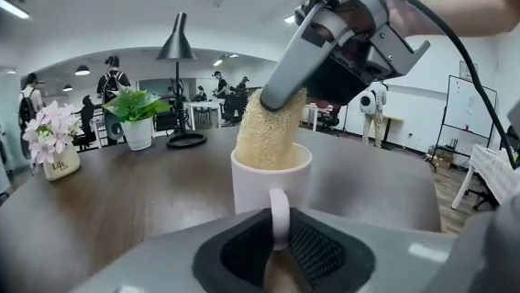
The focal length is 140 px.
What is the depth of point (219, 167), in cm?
28.8
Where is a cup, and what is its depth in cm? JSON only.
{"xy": [267, 191], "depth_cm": 11.3}
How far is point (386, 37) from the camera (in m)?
0.091
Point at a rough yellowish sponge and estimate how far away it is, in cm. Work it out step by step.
Position in the image: (267, 134)
Opposite edges: (243, 117), (294, 134)
Apparent size = sqrt((294 - 243)**2 + (134 - 117)**2) = 54 px
True size ~ 5.4 cm
Depth = focal length * true size / apparent size = 140 * 5.4 / 54 = 14.0 cm
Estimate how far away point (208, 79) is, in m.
4.153
